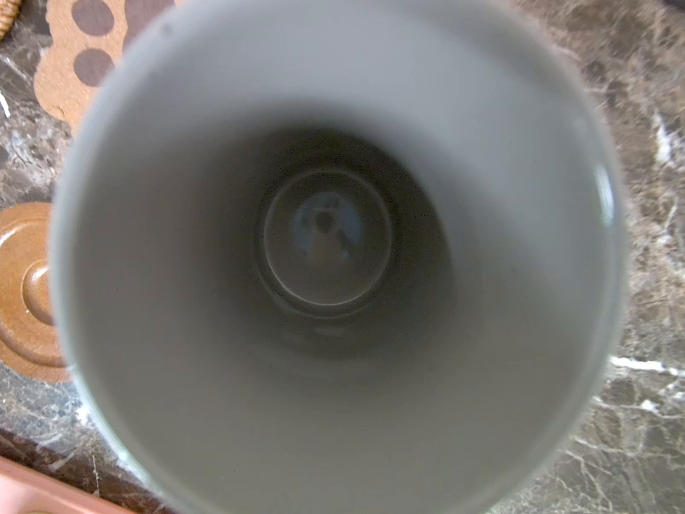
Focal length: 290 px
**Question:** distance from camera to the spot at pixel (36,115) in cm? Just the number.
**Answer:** 16.9

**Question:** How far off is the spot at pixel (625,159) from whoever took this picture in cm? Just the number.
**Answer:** 17.8

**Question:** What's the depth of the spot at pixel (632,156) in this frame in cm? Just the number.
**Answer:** 17.8

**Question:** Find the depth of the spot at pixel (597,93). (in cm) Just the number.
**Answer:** 17.3

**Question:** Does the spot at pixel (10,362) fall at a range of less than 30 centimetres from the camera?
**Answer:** yes

